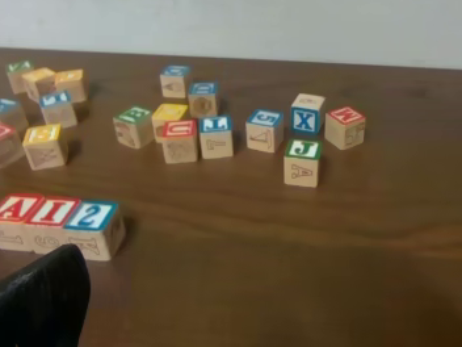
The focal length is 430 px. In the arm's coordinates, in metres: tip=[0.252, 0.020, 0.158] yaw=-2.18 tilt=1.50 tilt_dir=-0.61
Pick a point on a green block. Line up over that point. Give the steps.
Green block: pixel (306, 150)
Where the gripper would land: below the image
Offset right in the image ~ 0.009 m
Offset up in the image ~ 0.253 m
Image right, in the arm's axes = (cos(yaw), sin(yaw)) = (cos(-2.18), sin(-2.18)) = (-0.572, -0.820)
Image up, in the arm's axes = (-sin(yaw), cos(yaw)) = (0.820, -0.572)
Move = offset right * image right + offset up * image up = 0.009 * (-0.572, -0.820) + 0.253 * (0.820, -0.572) = (0.202, -0.152) m
Goal = tip + move = (0.252, 0.020) + (0.202, -0.152) = (0.454, -0.132) m
Length of the move = sqrt(0.202**2 + (-0.152)**2) = 0.253 m
Lined up before moving (within 0.02 m)? 0.253 >= 0.02, so no
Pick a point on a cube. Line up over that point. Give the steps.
Cube: pixel (344, 118)
Where the gripper would land: below the image
Offset right in the image ~ 0.048 m
Offset up in the image ~ 0.309 m
Image right, in the arm's axes = (cos(yaw), sin(yaw)) = (cos(-2.18), sin(-2.18)) = (-0.572, -0.820)
Image up, in the arm's axes = (-sin(yaw), cos(yaw)) = (0.820, -0.572)
Move = offset right * image right + offset up * image up = 0.048 * (-0.572, -0.820) + 0.309 * (0.820, -0.572) = (0.226, -0.216) m
Goal = tip + move = (0.252, 0.020) + (0.226, -0.216) = (0.478, -0.196) m
Length of the move = sqrt(0.226**2 + (-0.216)**2) = 0.313 m
Lined up before moving (within 0.02 m)? 0.313 >= 0.02, so no
